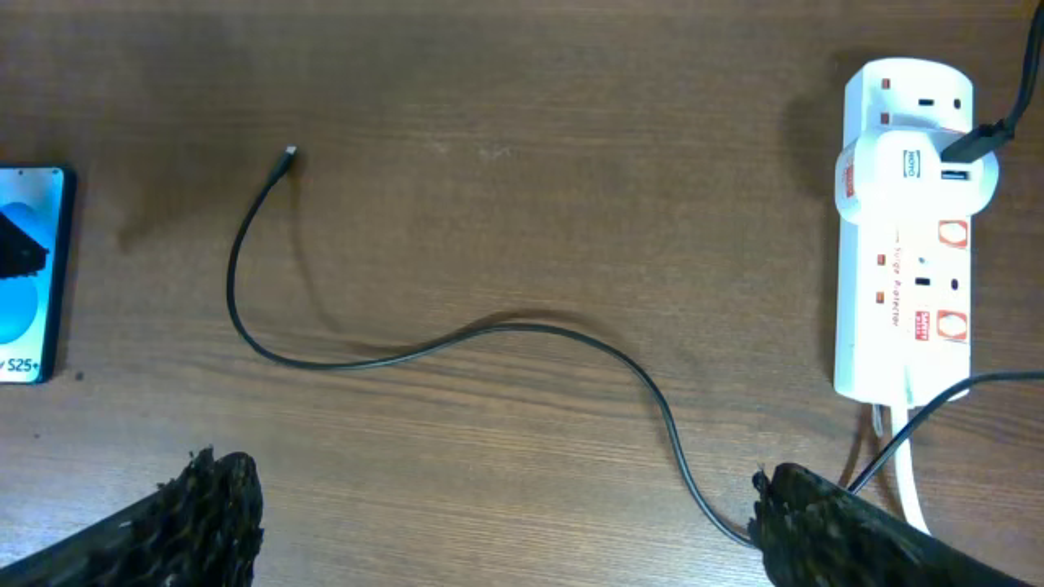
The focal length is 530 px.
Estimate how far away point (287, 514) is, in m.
0.344
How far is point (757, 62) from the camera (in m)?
0.355
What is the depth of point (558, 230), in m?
0.353
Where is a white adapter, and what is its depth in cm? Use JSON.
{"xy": [907, 196], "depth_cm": 27.9}
